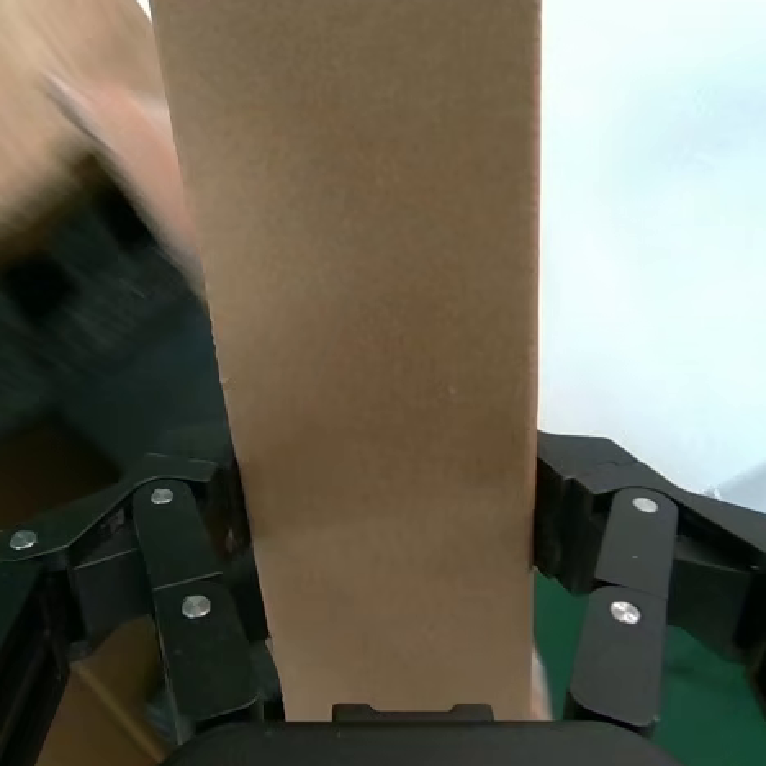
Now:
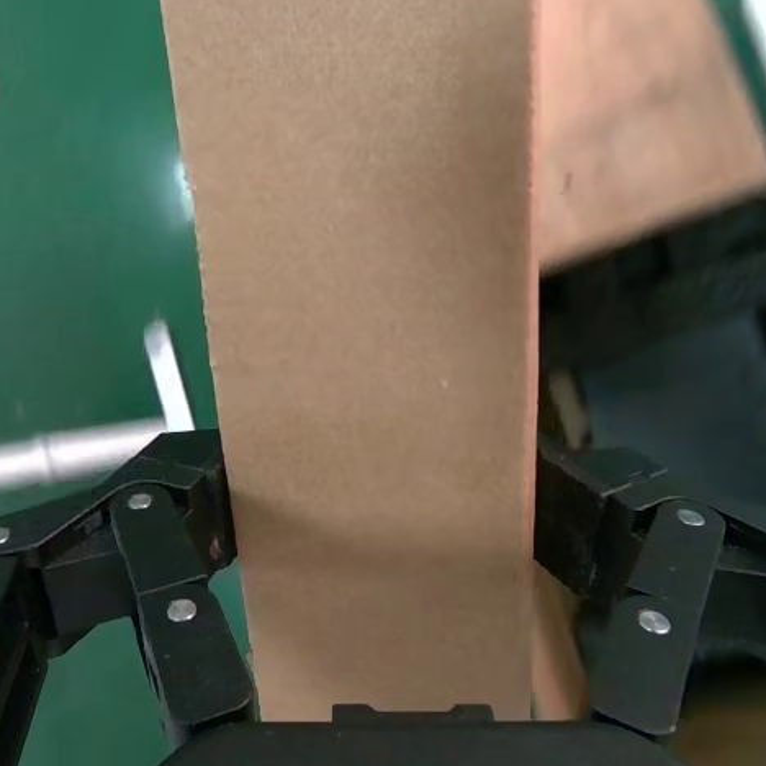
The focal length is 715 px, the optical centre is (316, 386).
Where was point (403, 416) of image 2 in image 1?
moved
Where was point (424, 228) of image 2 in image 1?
moved
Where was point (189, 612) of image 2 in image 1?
on the gripper
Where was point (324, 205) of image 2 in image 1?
moved
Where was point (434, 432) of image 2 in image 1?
moved
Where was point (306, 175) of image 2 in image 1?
moved
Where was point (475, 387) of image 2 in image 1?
moved
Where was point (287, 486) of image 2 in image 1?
moved
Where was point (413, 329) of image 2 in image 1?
moved
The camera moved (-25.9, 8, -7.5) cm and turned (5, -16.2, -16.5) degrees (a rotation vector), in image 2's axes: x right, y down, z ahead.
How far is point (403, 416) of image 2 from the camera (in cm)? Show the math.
Same point in image 1: it moved, so can't triangulate
Depth ≈ 12.2 cm
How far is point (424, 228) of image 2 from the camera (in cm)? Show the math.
Same point in image 1: it moved, so can't triangulate
Depth ≈ 11.0 cm
